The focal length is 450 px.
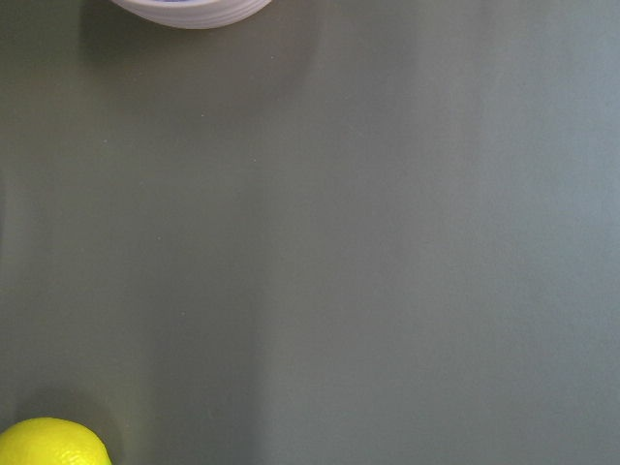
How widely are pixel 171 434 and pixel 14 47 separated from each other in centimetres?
35.4

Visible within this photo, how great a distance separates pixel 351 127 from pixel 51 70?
0.855ft

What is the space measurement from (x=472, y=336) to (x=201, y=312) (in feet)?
0.729

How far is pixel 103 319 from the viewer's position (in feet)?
1.211

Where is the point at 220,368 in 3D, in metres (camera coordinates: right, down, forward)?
(-0.074, 0.112, 0.365)

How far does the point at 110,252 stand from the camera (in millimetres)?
372

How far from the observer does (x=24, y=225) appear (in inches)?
14.75

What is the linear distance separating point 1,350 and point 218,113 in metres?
0.265

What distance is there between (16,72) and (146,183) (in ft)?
0.492

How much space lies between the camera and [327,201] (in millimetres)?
373

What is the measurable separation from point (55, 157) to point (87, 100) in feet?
0.182

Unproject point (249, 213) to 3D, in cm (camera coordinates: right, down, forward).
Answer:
(-5.1, -1.5, 37.3)

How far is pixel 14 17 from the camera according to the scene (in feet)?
1.265

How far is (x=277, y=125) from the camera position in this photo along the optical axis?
37.8cm

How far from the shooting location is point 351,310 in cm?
36.7

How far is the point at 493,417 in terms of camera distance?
0.360 meters

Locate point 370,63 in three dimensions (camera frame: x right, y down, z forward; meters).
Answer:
(0.050, -0.142, 0.380)

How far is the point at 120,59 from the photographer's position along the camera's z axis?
1.255 ft
